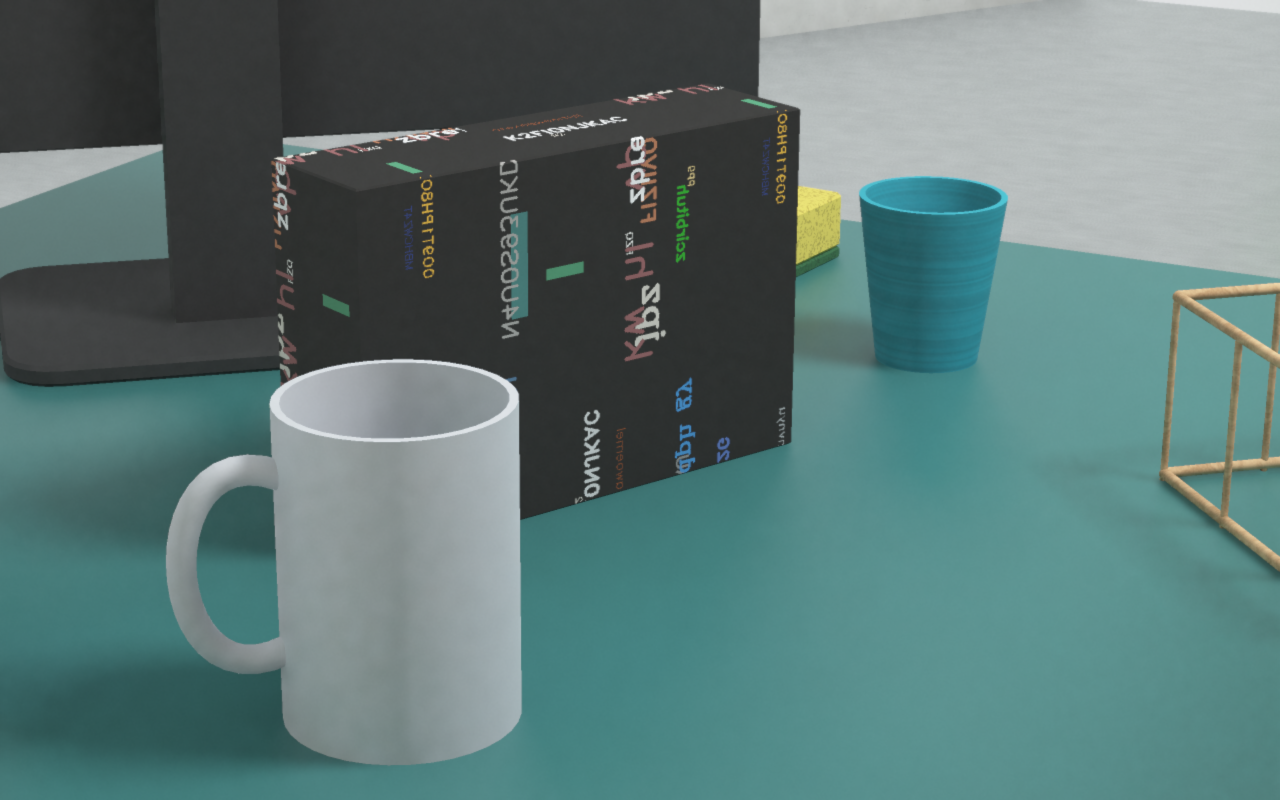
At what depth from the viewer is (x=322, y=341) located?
1011 mm

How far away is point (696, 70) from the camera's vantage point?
4.352ft

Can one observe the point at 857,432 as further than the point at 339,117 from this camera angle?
No

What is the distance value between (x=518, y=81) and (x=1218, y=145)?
327.9cm

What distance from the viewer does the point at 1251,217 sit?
3981 millimetres

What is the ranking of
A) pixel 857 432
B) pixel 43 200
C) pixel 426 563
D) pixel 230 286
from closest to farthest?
1. pixel 426 563
2. pixel 857 432
3. pixel 230 286
4. pixel 43 200

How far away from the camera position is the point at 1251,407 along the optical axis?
1.198m

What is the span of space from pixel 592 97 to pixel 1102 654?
0.482 m

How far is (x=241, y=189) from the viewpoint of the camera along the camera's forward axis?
126.0 cm

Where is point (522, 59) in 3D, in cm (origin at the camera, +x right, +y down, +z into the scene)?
(-5.8, -16.8, 130.2)

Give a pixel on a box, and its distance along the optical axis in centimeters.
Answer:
(566, 276), 104.4 centimeters

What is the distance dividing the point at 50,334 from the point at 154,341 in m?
0.052

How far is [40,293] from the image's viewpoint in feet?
4.322

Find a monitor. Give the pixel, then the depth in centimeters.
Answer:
[268,92], 124.8 centimeters

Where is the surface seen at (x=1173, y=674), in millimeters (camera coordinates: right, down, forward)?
(188, 97, 931)

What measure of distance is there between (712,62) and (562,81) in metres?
0.078

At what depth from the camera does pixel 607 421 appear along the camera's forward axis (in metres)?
1.078

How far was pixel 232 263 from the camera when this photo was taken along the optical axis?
1270 mm

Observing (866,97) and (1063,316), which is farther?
(866,97)
